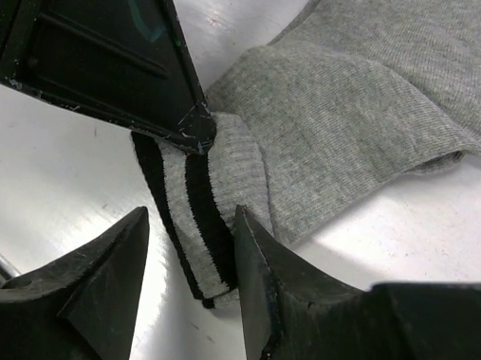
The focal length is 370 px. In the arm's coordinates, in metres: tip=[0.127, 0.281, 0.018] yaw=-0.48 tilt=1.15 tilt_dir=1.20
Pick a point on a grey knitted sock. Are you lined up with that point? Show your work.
Grey knitted sock: at (376, 89)
Going straight down, the gripper lands at: (189, 218)
Error right in the picture: about 0.076 m
Error up in the picture: about 0.051 m
Picture right, in the arm's axes = (cos(yaw), sin(yaw)) = (cos(-0.48), sin(-0.48)) = (0.887, -0.462)
Picture up, in the arm's axes = (-sin(yaw), cos(yaw)) = (0.462, 0.887)
Move = error right * picture right + error up * picture up = 0.076 * (0.887, -0.462) + 0.051 * (0.462, 0.887) = (0.091, 0.010) m
Goal = tip + move = (0.127, 0.281) + (0.091, 0.010) = (0.218, 0.291) m
Distance to move = sqrt(0.091^2 + 0.010^2) = 0.092 m
Lined up (within 0.02 m)? 0.092 >= 0.02, so no
